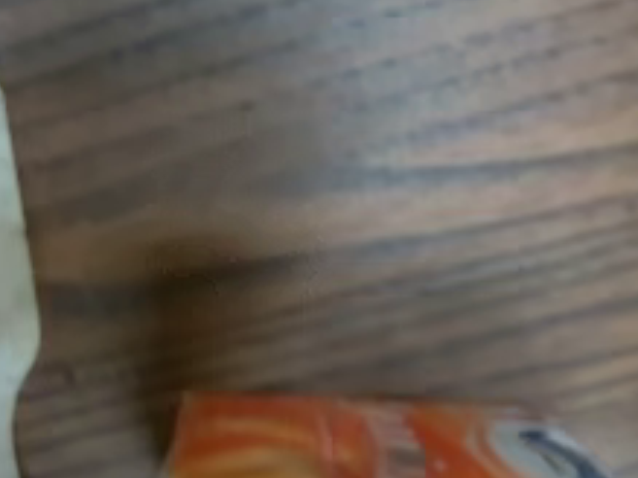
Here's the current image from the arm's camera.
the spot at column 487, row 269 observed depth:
18.0 cm.
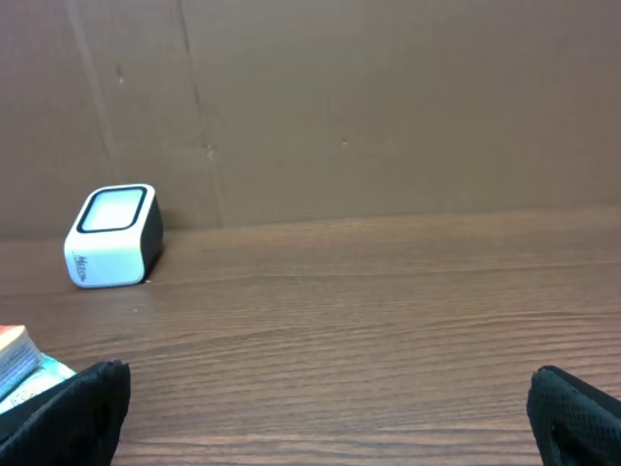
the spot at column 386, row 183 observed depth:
61.6 cm.
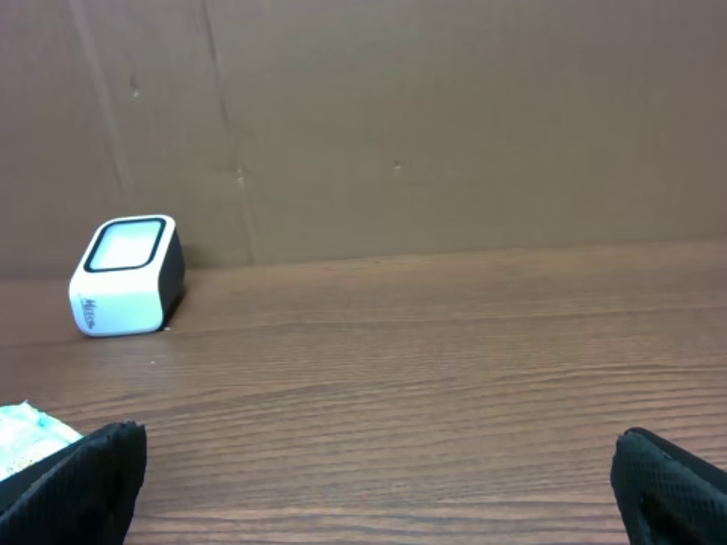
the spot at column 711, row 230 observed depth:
61.7 cm.
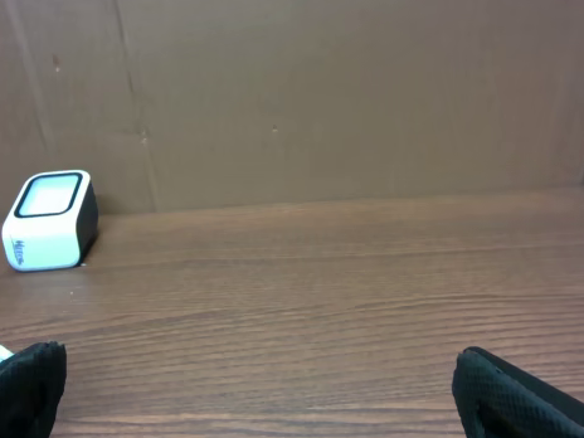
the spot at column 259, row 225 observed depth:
57.2 cm.
